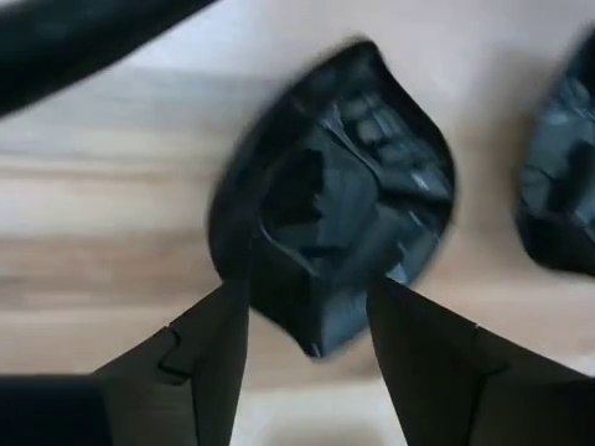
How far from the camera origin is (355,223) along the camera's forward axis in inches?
5.53

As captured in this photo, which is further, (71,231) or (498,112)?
(498,112)

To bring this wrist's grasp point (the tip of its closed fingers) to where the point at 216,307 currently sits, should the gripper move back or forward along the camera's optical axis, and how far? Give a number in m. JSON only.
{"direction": "back", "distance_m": 0.028}

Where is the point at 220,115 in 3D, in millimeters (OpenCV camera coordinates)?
(-28, -38, 143)

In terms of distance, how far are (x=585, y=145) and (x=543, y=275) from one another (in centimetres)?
6.8

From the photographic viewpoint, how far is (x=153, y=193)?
14.3cm

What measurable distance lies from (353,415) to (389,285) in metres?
0.123

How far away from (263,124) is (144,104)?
0.041m

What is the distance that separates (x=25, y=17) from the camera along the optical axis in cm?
11.8

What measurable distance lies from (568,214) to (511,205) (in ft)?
0.075

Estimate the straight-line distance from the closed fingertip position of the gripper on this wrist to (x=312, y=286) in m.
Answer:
0.031

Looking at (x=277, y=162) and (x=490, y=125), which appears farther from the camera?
(x=490, y=125)

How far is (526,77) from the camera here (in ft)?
0.561

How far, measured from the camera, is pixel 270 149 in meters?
0.136

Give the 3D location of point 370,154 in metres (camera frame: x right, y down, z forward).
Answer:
(0.024, -0.023, 0.139)

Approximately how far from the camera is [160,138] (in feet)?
0.457

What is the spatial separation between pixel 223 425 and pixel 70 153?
106 millimetres

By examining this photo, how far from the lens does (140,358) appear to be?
0.200 feet

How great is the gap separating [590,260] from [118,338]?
199 mm

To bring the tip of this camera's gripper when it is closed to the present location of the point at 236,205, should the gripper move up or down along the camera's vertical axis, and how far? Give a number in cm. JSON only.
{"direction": "up", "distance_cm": 2.6}

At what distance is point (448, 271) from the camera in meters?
0.186

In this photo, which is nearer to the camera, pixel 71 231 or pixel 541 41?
pixel 71 231

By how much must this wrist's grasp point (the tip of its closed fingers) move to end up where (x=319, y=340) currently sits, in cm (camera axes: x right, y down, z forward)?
(0.4, 2.2, 3.6)

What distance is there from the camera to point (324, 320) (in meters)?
0.144

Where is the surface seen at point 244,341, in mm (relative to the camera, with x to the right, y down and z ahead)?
(-13, 28, 95)
